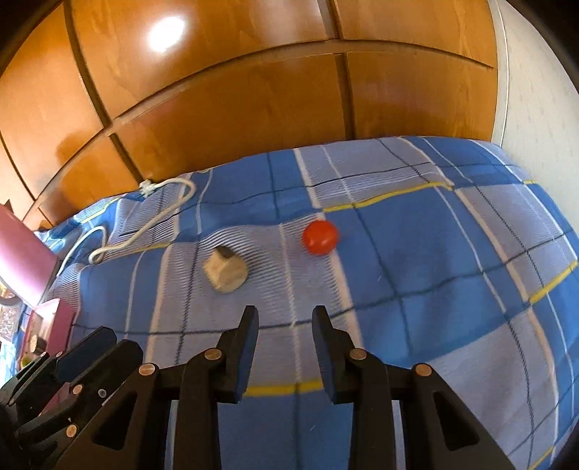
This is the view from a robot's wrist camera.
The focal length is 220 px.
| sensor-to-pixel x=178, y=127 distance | 28.1 cm. |
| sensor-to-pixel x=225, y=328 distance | 16.0 cm. |
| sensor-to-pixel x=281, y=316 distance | 15.7 cm. |
